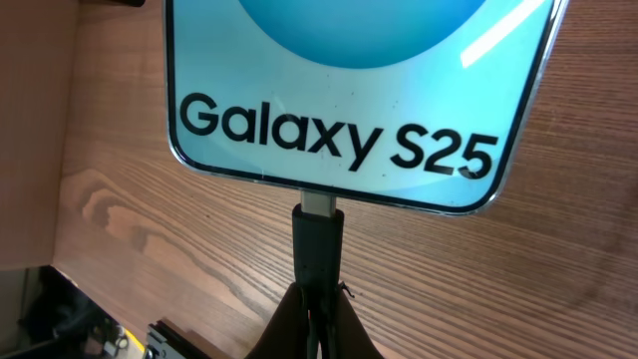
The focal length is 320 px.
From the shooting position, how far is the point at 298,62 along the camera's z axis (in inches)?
2.40

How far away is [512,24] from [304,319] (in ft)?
0.23

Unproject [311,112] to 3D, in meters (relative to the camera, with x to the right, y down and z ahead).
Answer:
(-0.001, -0.013, 0.063)

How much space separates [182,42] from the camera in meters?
0.06

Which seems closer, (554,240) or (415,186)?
(415,186)

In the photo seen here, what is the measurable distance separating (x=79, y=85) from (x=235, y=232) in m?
0.51

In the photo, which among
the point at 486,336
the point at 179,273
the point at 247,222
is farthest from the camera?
the point at 179,273

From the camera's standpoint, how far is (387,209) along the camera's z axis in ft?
0.99

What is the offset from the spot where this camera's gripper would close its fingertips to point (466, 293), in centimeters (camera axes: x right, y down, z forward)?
(12.5, 6.0, 17.1)

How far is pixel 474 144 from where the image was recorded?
0.200 ft

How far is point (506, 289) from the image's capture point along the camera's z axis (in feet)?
0.82

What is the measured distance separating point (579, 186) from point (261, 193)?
0.30 m

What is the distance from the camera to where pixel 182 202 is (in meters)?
0.46

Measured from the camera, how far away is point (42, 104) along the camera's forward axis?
0.63 m

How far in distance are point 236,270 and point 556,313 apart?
0.32 m

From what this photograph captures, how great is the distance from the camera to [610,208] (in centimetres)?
21.9

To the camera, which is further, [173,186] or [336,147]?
[173,186]

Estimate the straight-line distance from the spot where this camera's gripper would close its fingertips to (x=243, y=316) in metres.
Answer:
0.34

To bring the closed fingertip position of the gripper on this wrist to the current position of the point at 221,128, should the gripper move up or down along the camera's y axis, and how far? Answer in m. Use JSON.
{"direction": "up", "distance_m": 0.045}

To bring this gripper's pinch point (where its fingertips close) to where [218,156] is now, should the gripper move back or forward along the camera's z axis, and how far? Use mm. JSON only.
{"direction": "back", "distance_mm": 26}

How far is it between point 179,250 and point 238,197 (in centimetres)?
14.0

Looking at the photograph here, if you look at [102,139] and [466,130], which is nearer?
[466,130]

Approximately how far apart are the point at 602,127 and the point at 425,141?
0.24 meters

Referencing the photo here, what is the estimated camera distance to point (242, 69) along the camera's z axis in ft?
0.21

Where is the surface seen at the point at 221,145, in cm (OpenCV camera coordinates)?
(-2.0, -0.7, 6.8)

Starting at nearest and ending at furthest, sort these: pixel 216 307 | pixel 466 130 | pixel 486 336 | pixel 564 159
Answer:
1. pixel 466 130
2. pixel 564 159
3. pixel 486 336
4. pixel 216 307

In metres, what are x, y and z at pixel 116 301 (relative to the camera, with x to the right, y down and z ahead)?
(-0.346, 0.213, 0.555)
